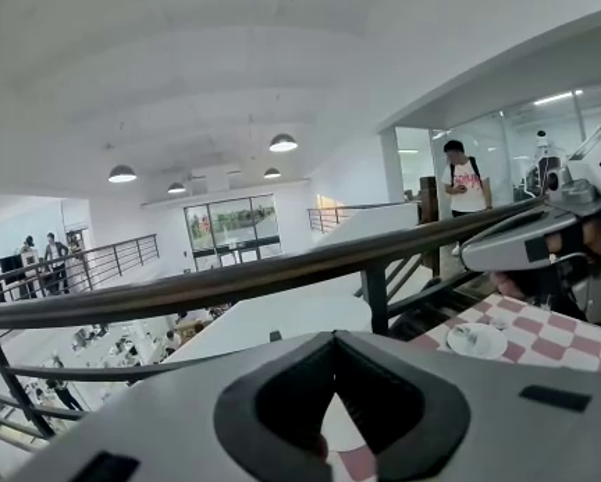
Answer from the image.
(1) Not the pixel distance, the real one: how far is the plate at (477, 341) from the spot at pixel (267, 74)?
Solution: 13.5 feet
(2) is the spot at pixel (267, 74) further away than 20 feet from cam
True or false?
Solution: False
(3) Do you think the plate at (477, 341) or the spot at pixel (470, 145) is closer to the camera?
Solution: The plate at (477, 341)
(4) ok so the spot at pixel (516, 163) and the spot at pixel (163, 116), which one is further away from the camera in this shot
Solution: The spot at pixel (163, 116)
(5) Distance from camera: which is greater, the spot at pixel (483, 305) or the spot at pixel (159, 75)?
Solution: The spot at pixel (159, 75)
